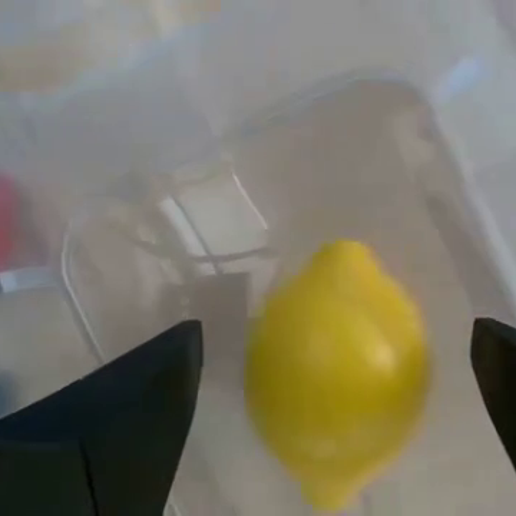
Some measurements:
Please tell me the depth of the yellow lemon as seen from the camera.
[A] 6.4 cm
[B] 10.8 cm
[B] 10.8 cm
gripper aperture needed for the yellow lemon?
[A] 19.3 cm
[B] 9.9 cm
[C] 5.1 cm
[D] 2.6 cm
[C] 5.1 cm
